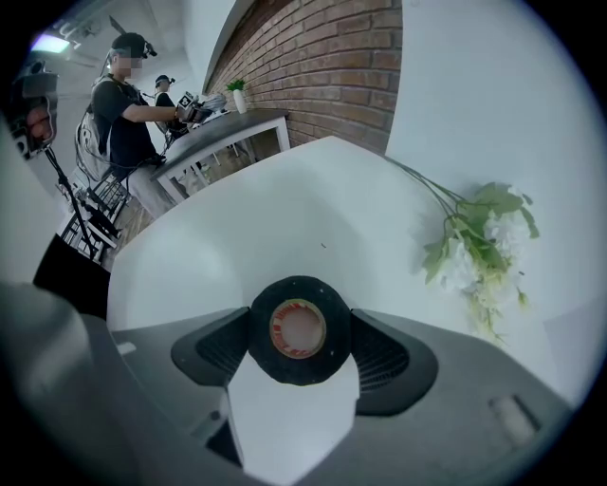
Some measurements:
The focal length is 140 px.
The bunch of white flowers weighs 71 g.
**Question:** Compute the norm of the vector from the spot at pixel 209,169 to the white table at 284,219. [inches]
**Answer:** 103.7 in

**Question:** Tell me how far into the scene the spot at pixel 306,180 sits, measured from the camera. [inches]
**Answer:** 8.0 in

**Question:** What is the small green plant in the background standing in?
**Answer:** A white vase

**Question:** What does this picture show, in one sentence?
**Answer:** A wide-angle view from a gripper shows its jaws around a dark, ring-like object above a white table, with white flowers on one side and people by another table in front of a brick wall.

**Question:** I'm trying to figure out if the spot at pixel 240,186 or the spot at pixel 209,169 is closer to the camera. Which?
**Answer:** the spot at pixel 240,186

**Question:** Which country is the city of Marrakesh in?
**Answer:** Morocco

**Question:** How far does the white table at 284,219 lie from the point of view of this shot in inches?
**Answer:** 6.6 in

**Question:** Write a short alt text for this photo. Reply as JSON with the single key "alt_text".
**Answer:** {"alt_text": "Fisheye view of a gripper holding a round black object over a white table, with white flowers to the right and people in the background."}

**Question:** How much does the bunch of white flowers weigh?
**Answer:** 71 g

